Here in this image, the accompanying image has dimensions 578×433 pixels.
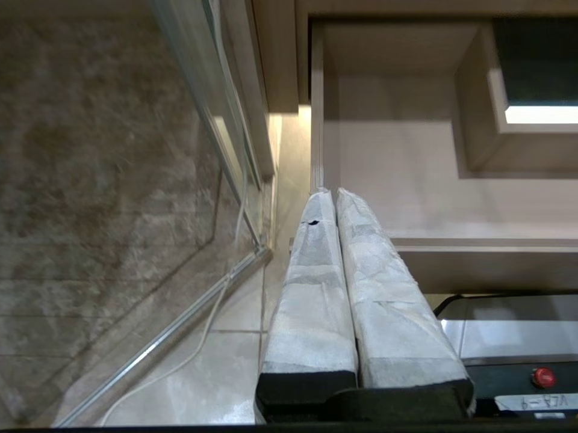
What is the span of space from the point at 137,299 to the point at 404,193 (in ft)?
1.705

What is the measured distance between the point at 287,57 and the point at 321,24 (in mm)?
65

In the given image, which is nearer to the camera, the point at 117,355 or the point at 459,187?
the point at 459,187

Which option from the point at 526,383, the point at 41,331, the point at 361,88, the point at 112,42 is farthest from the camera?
the point at 112,42

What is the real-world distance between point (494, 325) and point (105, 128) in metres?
0.861

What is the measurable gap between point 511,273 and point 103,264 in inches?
27.48

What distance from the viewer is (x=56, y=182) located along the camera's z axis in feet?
2.749

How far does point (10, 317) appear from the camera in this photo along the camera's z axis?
729 millimetres

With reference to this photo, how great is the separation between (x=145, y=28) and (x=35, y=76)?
0.291 metres

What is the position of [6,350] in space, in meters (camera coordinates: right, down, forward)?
(-0.516, 0.246, 0.709)

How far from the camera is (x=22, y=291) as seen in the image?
2.446 feet

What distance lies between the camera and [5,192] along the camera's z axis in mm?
832

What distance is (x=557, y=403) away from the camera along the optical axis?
0.460 meters

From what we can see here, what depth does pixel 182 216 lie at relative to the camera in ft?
2.640

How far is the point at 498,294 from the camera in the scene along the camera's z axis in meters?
0.519

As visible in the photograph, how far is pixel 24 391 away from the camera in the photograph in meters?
0.682

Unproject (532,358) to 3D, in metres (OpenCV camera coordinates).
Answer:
(0.310, 0.181, 0.482)

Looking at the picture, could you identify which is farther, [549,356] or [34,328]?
[34,328]

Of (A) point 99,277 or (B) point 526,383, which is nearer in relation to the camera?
(B) point 526,383

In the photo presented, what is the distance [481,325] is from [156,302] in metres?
0.552

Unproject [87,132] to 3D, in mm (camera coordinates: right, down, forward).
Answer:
(-460, -192, 889)

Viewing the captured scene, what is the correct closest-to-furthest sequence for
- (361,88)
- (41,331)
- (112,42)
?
(361,88) → (41,331) → (112,42)

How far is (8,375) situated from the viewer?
696 millimetres
